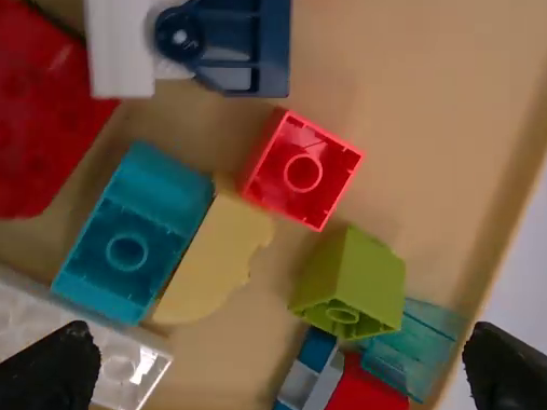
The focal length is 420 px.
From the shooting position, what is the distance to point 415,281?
19.0cm

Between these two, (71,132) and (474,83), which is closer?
(71,132)

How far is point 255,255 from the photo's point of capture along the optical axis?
174 mm

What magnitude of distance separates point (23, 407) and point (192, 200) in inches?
3.18

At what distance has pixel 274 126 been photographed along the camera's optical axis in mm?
142

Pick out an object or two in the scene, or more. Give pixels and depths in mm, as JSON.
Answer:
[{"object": "red block", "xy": [302, 171], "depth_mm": 151}]

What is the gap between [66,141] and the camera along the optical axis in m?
0.127

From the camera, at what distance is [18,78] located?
0.116 metres

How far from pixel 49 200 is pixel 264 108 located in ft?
0.262

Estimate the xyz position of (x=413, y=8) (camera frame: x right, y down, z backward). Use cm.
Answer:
(5.2, -7.4, -15.4)

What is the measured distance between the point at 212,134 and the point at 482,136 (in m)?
0.112

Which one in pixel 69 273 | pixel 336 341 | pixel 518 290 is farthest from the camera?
pixel 518 290

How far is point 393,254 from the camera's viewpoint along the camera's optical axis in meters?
0.181

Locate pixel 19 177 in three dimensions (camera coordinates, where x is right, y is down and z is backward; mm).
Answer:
(-76, -8, -127)

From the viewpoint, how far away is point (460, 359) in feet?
0.650

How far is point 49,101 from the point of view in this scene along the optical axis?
120mm

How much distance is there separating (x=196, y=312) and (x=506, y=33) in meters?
0.161

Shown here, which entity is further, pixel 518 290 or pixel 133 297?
pixel 518 290
